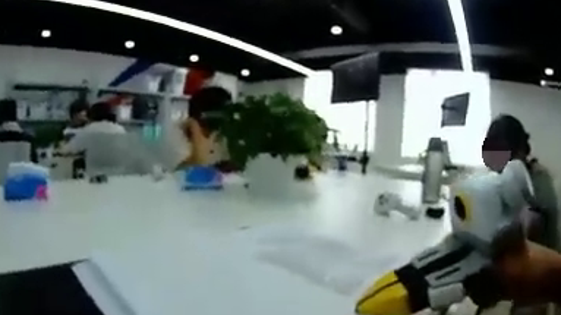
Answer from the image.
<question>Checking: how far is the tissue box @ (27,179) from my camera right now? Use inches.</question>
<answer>24.6 in.</answer>
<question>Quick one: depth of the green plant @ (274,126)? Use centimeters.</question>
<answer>82.2 cm.</answer>
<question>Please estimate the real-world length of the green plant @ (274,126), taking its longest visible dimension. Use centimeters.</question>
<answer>29.5 cm.</answer>
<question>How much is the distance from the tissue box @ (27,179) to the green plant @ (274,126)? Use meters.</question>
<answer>0.686 m.</answer>
